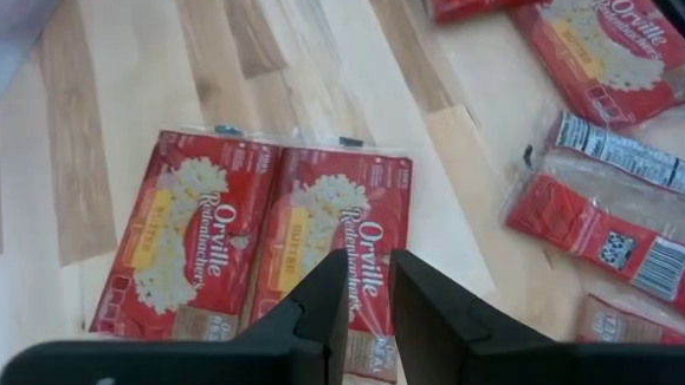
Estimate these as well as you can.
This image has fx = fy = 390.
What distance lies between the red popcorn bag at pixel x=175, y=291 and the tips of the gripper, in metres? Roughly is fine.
0.21 metres
